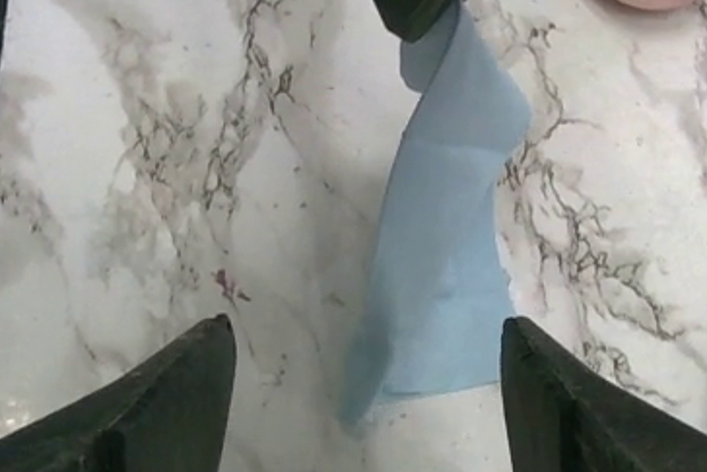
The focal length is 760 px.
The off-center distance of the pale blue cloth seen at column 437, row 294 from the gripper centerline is 20 mm to the right.
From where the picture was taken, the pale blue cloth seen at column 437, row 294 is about 246 mm away.
